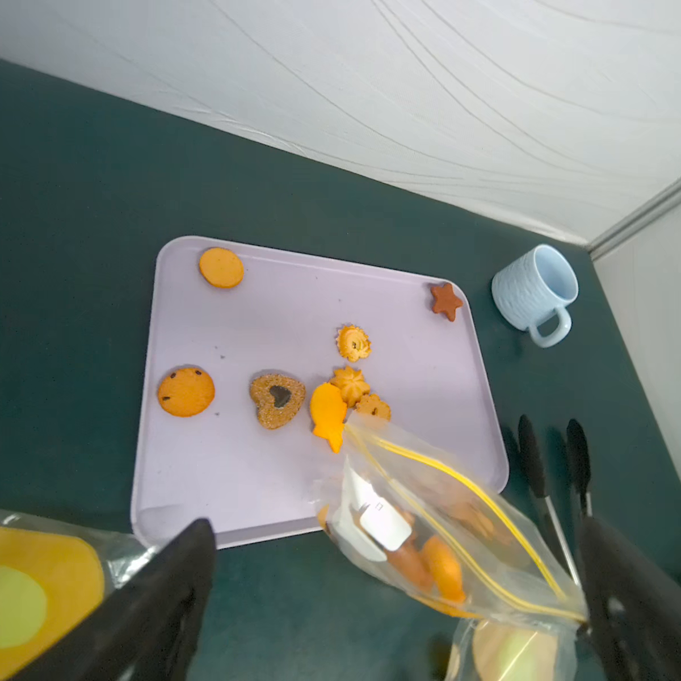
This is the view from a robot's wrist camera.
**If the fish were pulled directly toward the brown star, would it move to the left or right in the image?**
right

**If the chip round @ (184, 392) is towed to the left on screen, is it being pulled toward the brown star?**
no

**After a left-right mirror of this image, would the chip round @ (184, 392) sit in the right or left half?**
right

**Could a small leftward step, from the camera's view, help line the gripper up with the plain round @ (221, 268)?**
yes

